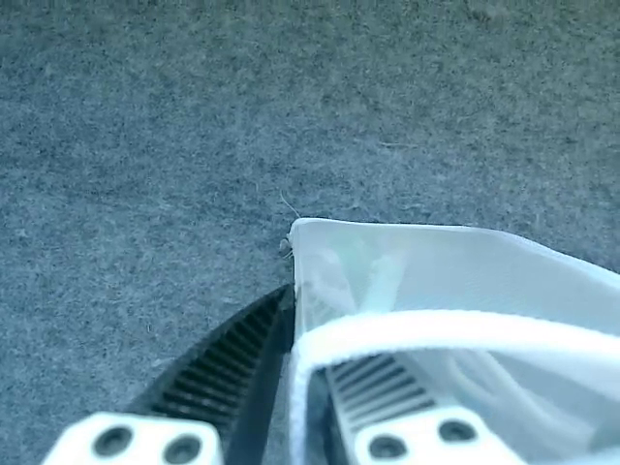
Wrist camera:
* **the white pouch located at (436, 281) distance from viewpoint:** 223 mm
* **point (596, 189) vs point (424, 431) nearer:** point (424, 431)
* **real distance point (512, 98) to point (286, 51):** 129 mm
* **estimated depth of point (118, 197):** 237 mm
* **sensor-to-point (286, 51) distance:** 240 mm
* **point (118, 197) to the white pouch located at (436, 281) dist:** 173 mm
